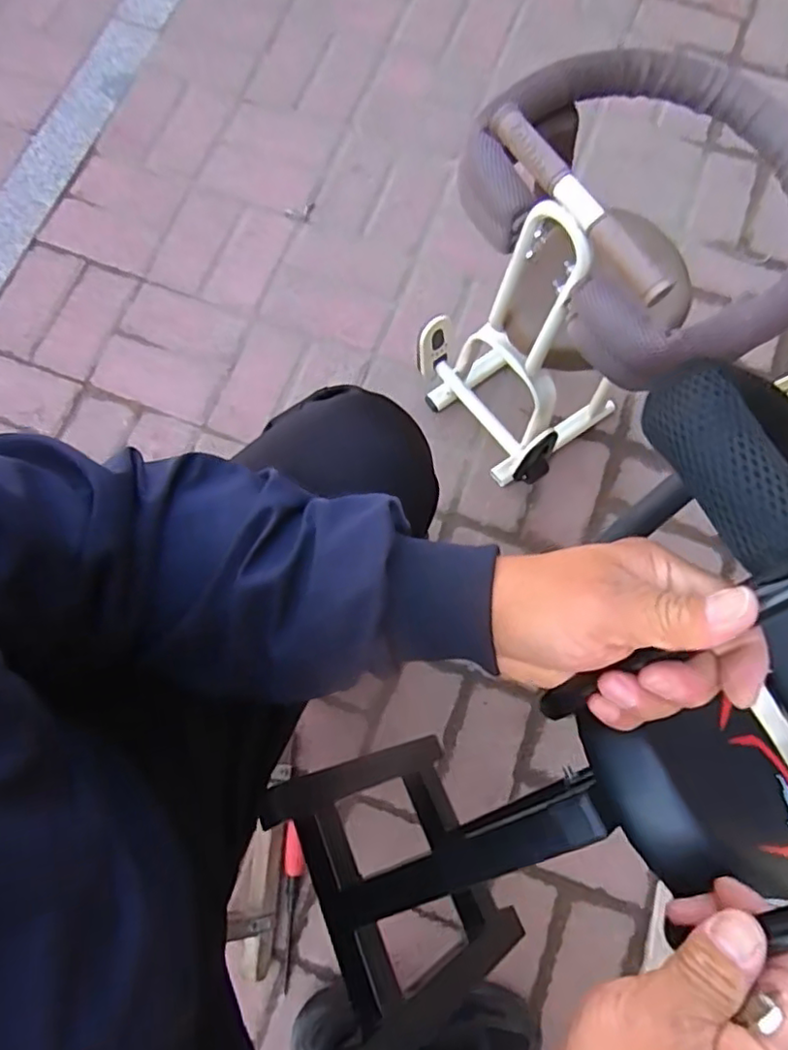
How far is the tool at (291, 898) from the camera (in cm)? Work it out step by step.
Edges: (288, 823), (287, 991)
Actual size parallel to the image plane: about 21.0 cm
Size in pixels = sqrt((288 - 287)^2 + (991 - 823)^2) = 168 px
Focal length: about 620 px
Depth = focal length * actual size / size in pixels = 620 * 21.0 / 168 = 77.5 cm
